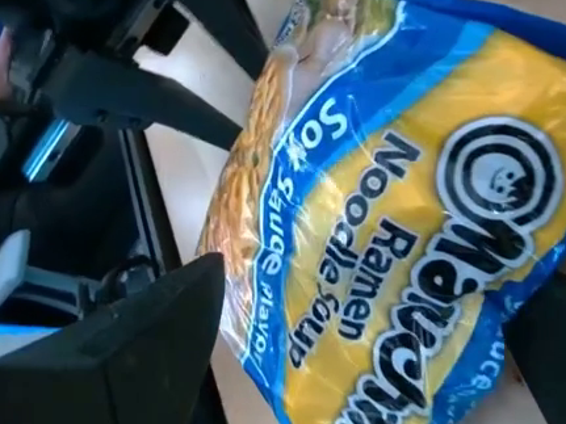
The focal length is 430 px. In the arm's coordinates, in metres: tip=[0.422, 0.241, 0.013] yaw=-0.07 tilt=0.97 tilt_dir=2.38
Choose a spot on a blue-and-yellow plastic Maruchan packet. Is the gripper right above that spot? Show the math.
Blue-and-yellow plastic Maruchan packet: pixel (455, 134)
Where the gripper would land: (367, 272)
Error right in the picture ≈ 0.036 m
Error up in the picture ≈ 0.024 m
Picture right, in the arm's axes = (cos(yaw), sin(yaw)) = (cos(-0.07), sin(-0.07)) = (0.998, -0.070)
Picture up, in the arm's axes = (-sin(yaw), cos(yaw)) = (0.070, 0.998)
Move = error right × picture right + error up × picture up = 0.036 × (0.998, -0.070) + 0.024 × (0.070, 0.998) = (0.038, 0.021) m
New position = tip + move = (0.422, 0.241) + (0.038, 0.021) = (0.460, 0.262) m
Length of the move = √(0.038² + 0.021²) = 0.043 m
Lined up (within 0.02 m)? 0.043 ≥ 0.02, so no
